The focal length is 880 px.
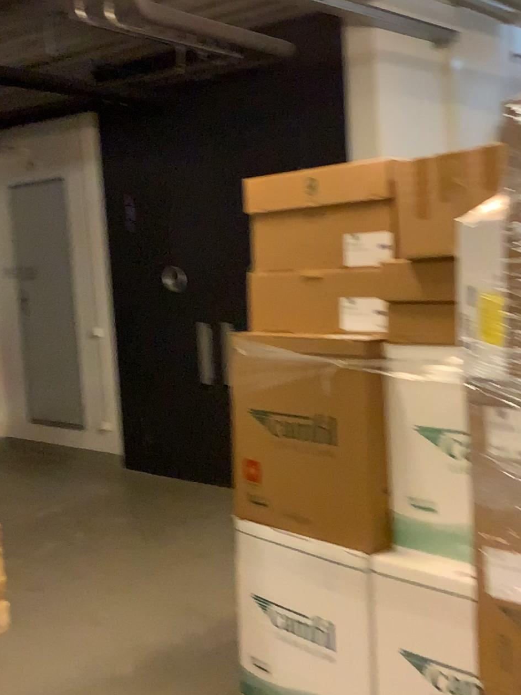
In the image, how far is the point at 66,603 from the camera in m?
4.27

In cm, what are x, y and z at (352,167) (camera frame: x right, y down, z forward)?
(28, -54, 262)

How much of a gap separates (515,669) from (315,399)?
108 centimetres

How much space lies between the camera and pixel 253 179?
2.89 metres

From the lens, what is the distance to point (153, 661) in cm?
361

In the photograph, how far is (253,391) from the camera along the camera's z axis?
2.84 metres

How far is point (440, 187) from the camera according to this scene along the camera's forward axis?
7.33 ft

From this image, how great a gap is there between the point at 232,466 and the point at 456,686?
1.01m

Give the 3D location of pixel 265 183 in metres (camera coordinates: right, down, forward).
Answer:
(0.02, -0.53, 2.86)

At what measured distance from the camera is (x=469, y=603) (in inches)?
86.0

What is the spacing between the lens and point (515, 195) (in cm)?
159

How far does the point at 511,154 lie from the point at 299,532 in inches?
59.8

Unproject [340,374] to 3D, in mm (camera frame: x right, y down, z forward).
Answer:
(233, 79, 2567)

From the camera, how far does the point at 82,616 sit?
13.5 ft

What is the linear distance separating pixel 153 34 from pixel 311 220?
255cm

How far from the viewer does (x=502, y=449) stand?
1681 mm
